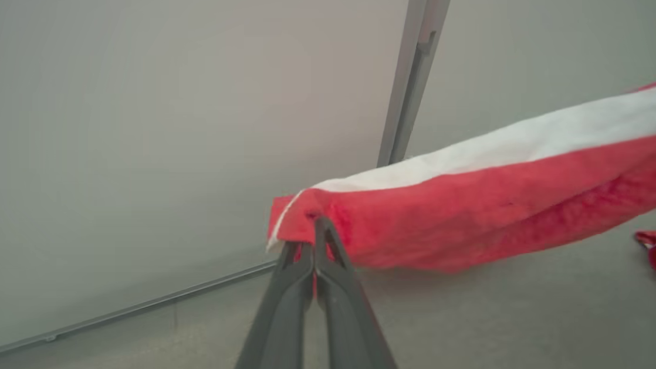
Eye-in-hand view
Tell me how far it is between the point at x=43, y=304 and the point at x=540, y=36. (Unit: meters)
0.827 m.
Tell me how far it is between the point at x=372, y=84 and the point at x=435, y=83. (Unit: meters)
0.109 m.
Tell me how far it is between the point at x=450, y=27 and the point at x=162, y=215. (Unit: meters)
0.441 m.
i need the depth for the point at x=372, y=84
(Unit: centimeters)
36.9 cm.
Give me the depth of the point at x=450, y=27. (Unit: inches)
14.4 in.
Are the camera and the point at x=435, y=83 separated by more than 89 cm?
No.
